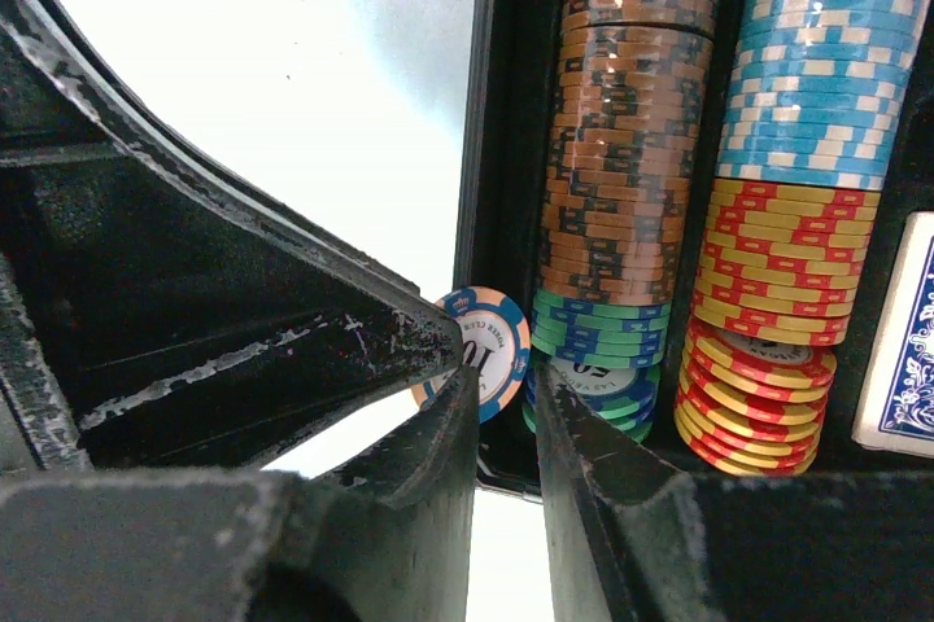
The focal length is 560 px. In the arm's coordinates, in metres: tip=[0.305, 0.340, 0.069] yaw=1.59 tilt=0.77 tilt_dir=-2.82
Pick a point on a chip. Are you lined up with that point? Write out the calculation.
Chip: pixel (811, 310)
Going straight down, the gripper lands at: (507, 375)
Offset right in the image ≈ 0.074 m
Offset up in the image ≈ 0.020 m
Image right, in the arm's axes = (cos(yaw), sin(yaw)) = (cos(1.59), sin(1.59)) = (-0.019, 1.000)
Image up, in the arm's axes = (-sin(yaw), cos(yaw)) = (-1.000, -0.019)
Move = offset right × image right + offset up × image up = 0.074 × (-0.019, 1.000) + 0.020 × (-1.000, -0.019) = (-0.021, 0.074) m
Goal = tip + move = (0.305, 0.340) + (-0.021, 0.074) = (0.284, 0.414) m
Distance to move = √((-0.021)² + 0.074²) = 0.077 m
Lined up (within 0.02 m)? 0.077 ≥ 0.02, so no
